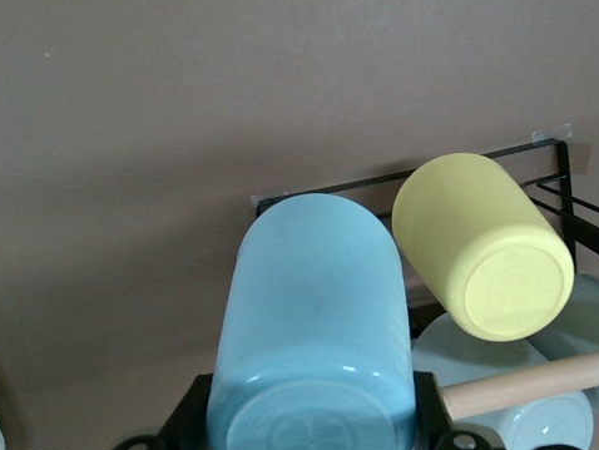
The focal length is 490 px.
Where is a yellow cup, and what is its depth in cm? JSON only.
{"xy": [489, 256], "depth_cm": 20.2}
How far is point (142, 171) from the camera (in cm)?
33.5
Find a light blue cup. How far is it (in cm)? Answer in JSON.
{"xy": [311, 411], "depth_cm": 12.3}
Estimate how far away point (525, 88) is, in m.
0.35
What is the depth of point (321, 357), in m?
0.12
